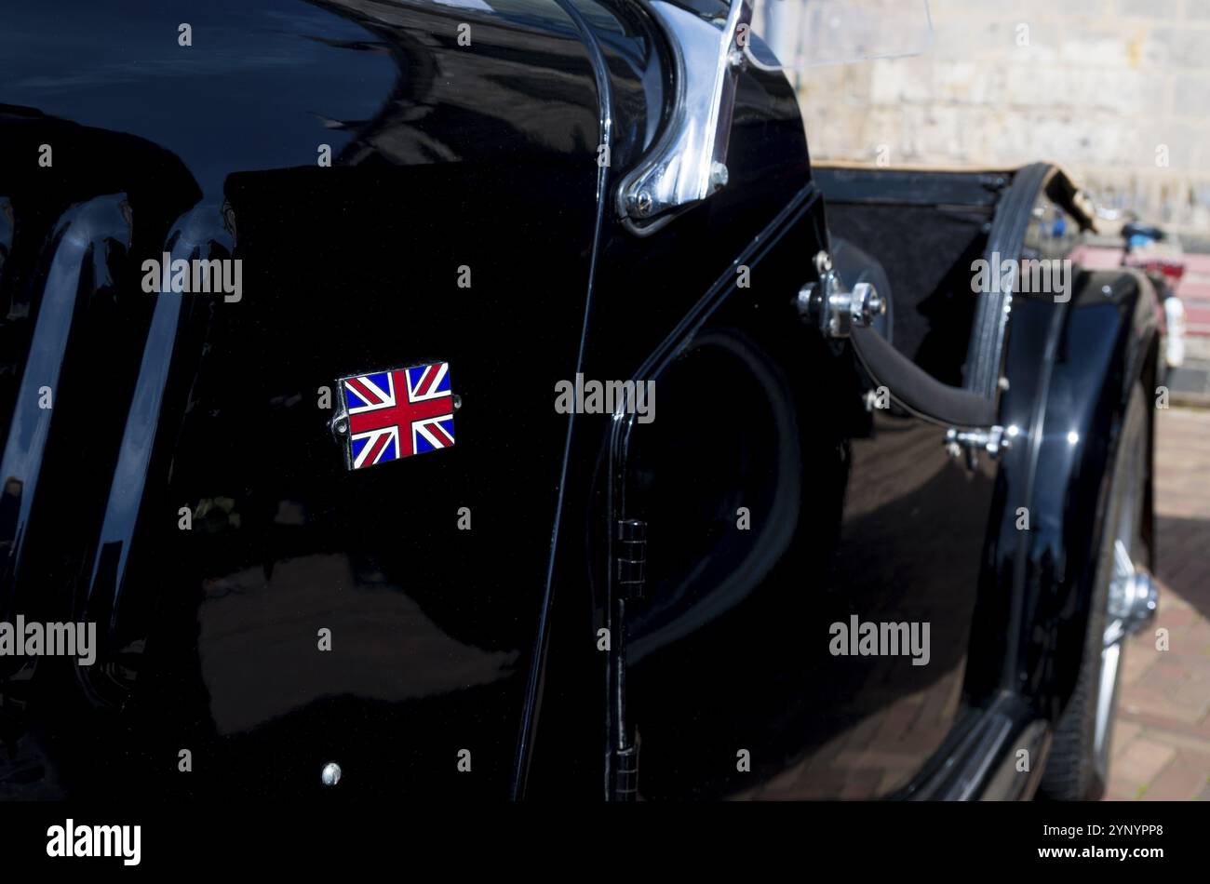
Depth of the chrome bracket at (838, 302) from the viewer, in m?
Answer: About 1.388 m.
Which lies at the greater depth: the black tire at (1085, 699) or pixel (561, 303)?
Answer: The black tire at (1085, 699) is deeper.
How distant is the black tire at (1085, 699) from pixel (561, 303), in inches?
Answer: Looks like 38.8 in.
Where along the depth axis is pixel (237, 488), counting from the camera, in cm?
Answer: Approximately 102.4 cm.
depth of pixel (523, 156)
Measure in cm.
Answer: Roughly 114.0 cm.
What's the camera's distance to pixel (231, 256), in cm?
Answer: About 101.7 cm from the camera.
